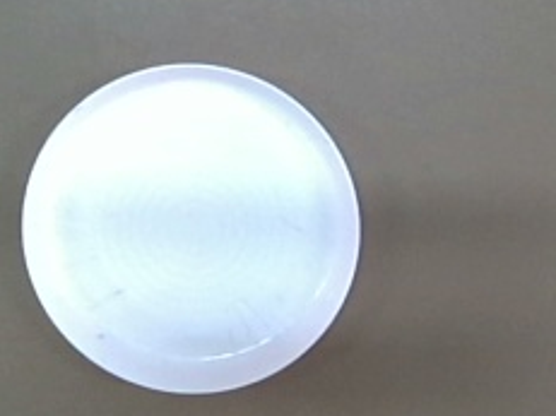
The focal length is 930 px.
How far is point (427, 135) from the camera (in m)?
0.528
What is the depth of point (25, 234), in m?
0.506
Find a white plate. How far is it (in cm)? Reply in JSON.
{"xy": [191, 208], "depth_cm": 52.8}
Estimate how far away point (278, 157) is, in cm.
52.4
